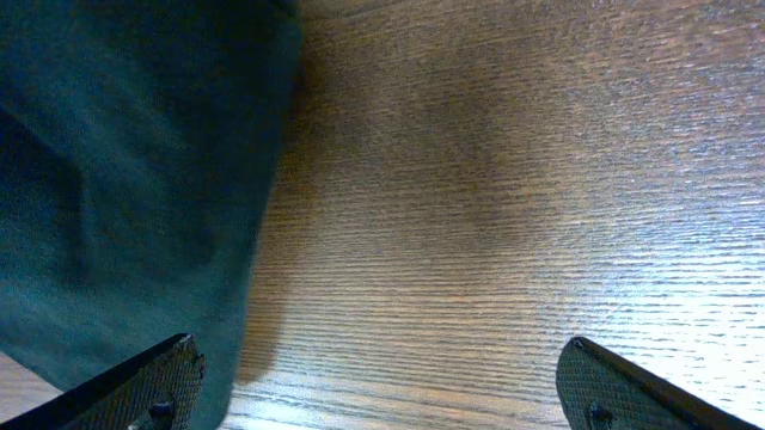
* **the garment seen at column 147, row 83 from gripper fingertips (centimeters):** 12.9
